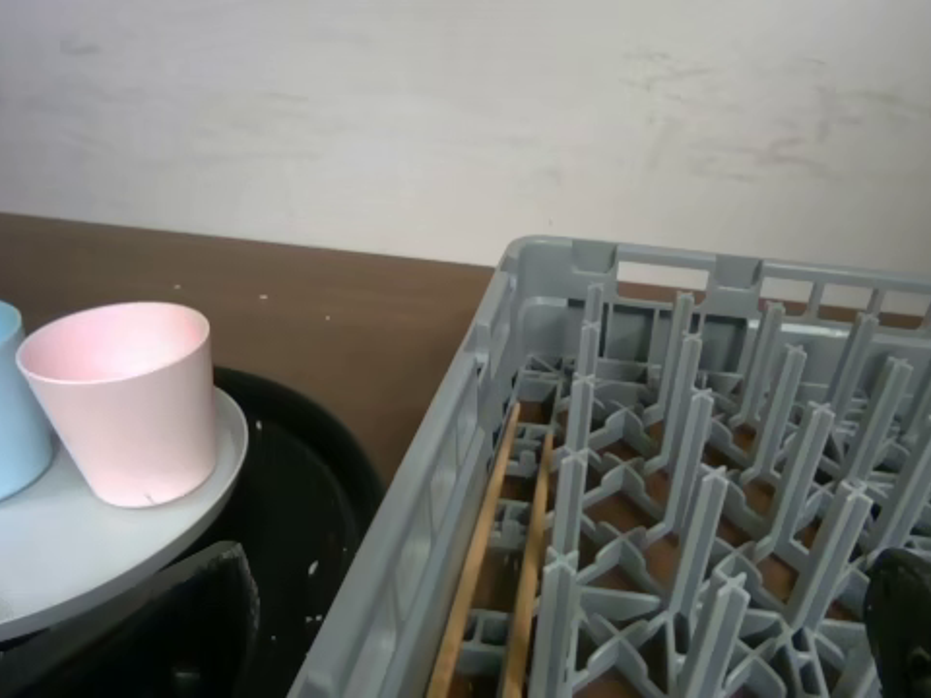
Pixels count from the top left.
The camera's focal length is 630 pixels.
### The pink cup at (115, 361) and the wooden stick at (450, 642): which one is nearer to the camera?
wooden stick

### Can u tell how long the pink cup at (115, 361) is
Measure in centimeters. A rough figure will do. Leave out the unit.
10

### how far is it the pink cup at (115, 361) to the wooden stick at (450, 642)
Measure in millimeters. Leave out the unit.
226

